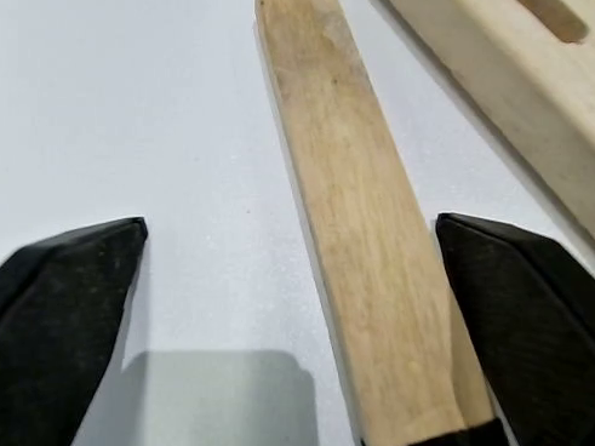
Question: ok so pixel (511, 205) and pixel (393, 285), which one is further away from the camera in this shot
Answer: Pixel (511, 205).

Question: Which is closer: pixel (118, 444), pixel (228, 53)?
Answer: Pixel (118, 444).

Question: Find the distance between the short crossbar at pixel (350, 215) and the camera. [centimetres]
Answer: About 7.9 cm.

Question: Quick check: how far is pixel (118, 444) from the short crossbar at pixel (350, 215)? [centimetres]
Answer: About 7.0 cm.

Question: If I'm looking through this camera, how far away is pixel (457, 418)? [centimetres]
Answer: About 6.4 cm.

